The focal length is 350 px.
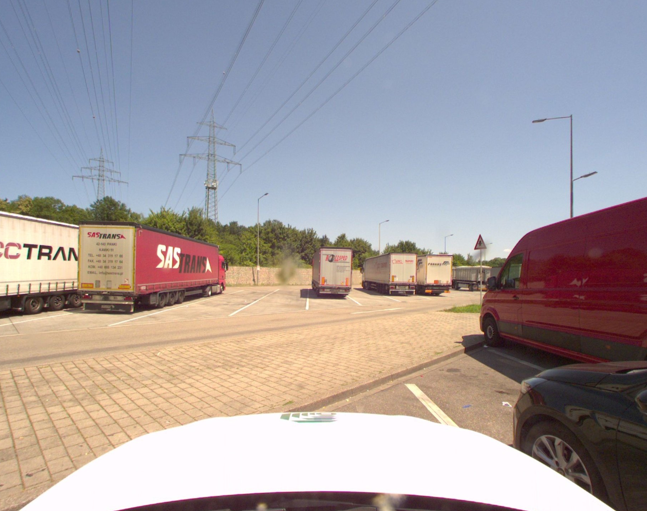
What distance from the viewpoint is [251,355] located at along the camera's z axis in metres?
6.28

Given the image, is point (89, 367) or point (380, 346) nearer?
point (89, 367)

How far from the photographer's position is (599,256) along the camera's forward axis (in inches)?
199

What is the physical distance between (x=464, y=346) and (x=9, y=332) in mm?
13129

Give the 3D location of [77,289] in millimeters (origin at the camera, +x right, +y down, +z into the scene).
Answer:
(-10703, 1443, 14317)

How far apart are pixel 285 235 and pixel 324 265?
1239 inches

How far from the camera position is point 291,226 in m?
62.2

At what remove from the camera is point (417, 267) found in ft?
105

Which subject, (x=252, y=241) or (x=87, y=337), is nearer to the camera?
(x=87, y=337)

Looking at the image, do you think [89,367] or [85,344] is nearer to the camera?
[89,367]

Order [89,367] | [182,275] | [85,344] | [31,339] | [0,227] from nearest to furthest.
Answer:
[89,367], [85,344], [31,339], [0,227], [182,275]

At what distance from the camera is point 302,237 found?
60.1 metres

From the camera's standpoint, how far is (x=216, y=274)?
2730 centimetres

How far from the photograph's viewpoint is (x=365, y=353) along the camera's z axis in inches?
264

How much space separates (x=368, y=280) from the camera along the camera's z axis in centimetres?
4322

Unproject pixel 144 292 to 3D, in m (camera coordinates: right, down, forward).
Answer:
(-8.32, 1.70, 15.47)

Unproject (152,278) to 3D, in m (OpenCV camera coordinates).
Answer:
(-8.32, 1.08, 16.23)

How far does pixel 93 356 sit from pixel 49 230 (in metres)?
11.6

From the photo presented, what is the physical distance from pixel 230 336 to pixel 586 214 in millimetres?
7777

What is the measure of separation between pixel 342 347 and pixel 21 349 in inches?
288

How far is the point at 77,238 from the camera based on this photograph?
651 inches

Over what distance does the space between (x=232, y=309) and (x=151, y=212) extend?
106ft

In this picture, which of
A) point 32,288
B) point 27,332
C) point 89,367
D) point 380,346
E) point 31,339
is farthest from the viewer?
point 32,288
